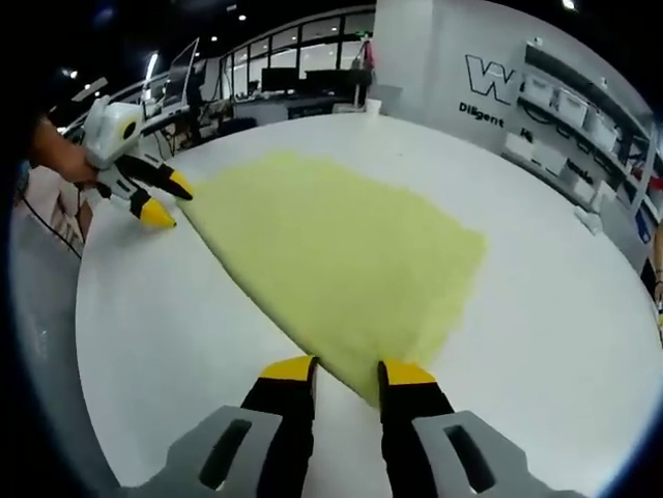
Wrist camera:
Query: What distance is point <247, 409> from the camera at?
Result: 6.1 cm.
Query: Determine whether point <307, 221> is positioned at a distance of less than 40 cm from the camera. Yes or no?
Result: Yes.
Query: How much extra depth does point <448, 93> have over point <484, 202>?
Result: 141.4 cm.
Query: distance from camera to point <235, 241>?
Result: 18.8 cm.
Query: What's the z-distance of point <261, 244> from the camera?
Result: 18.5 cm.
